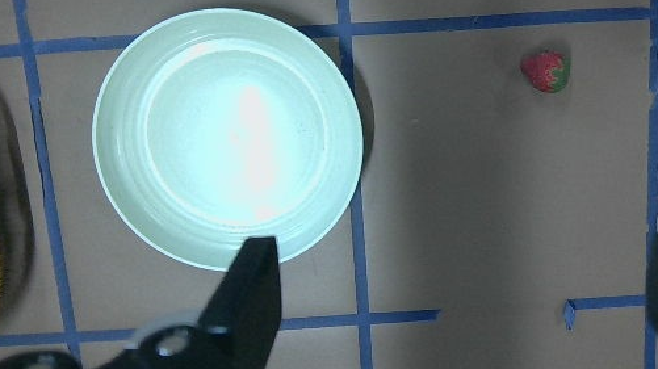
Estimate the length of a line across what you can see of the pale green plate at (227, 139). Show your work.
Actual span ≈ 19.5 cm
Edge pixels: (94, 157), (359, 117)
Span in pixels = sqrt((359 - 94)^2 + (157 - 117)^2) = 268 px
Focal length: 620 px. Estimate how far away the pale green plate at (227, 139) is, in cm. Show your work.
Distance from the camera = focal length * actual span / span in pixels = 620 * 19.5 / 268 = 45.1 cm
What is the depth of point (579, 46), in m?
0.470
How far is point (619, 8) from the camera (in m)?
0.466
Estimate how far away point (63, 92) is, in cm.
46.2
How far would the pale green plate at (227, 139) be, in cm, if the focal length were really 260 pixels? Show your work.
Distance from the camera = focal length * actual span / span in pixels = 260 * 19.5 / 268 = 18.9 cm
